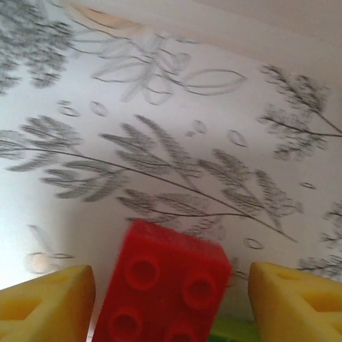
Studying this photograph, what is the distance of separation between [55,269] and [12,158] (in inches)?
1.63

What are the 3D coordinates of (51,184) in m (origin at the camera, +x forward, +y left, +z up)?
(0.095, 0.041, -0.005)

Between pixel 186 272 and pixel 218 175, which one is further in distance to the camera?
pixel 218 175

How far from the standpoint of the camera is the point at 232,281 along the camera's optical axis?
0.098 m

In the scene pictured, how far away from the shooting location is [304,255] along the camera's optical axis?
0.318ft

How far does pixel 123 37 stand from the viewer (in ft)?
0.302

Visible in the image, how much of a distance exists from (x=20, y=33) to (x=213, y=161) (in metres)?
0.078

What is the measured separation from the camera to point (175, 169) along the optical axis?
0.095 metres

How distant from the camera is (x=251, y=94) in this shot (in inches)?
3.68

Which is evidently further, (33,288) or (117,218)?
(117,218)

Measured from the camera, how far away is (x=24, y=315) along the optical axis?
0.072m

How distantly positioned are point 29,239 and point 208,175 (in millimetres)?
67

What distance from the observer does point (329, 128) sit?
0.309ft

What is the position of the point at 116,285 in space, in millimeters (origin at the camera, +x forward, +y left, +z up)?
(75, 15, -31)

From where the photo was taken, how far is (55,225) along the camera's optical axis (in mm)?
96

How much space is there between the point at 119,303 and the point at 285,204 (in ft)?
0.204
